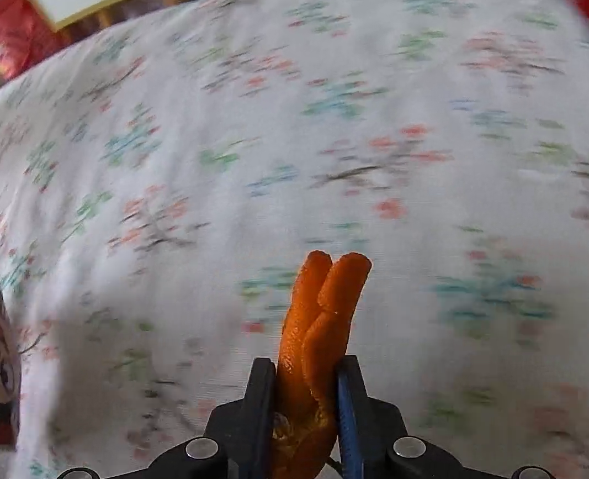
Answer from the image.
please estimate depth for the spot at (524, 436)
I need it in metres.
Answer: around 0.11 m
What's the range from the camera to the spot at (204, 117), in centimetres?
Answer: around 23 cm
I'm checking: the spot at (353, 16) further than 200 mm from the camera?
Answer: yes
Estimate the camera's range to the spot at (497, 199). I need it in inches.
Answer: around 6 in
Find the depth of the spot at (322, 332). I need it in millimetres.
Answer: around 101 mm
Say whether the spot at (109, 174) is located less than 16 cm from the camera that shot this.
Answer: no
